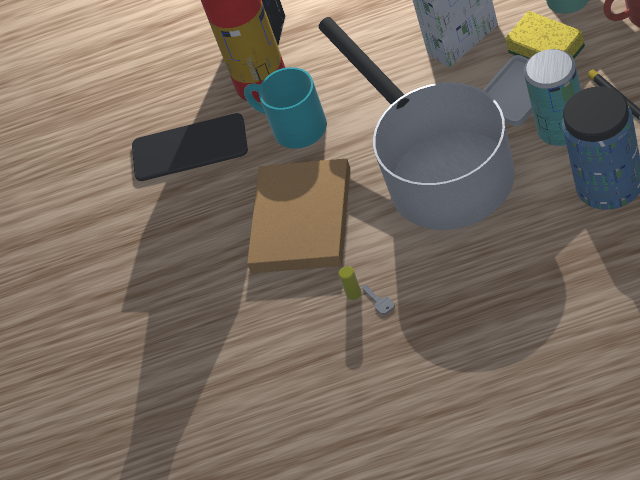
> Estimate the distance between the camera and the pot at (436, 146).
285 cm
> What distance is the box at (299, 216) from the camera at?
281 cm
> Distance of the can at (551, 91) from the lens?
272 cm
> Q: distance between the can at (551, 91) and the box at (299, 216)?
36 cm
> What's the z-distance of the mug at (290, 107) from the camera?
285 cm
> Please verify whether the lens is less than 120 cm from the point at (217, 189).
no
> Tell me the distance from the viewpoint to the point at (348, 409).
263 cm
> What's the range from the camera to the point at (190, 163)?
293 cm
